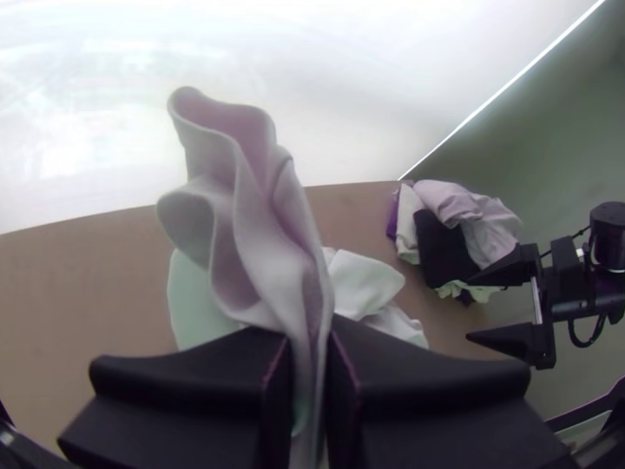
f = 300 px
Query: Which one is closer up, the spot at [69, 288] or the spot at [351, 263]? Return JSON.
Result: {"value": "spot at [69, 288]"}
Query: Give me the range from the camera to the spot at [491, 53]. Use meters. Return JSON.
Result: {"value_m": 0.595}
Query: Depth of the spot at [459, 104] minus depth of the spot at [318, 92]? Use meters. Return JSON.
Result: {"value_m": 0.262}
